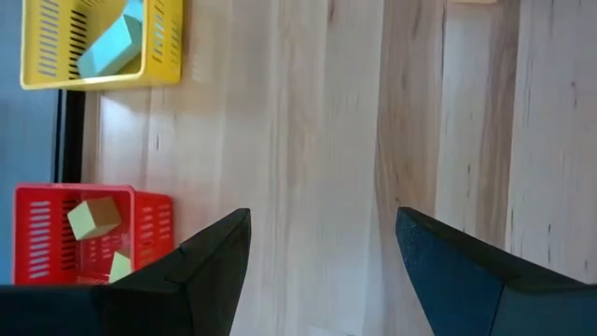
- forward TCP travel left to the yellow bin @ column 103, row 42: 216 millimetres
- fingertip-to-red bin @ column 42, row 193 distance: 328 millimetres
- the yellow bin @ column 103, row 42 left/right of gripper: left
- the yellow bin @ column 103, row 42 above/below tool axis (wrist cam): 73 millimetres up
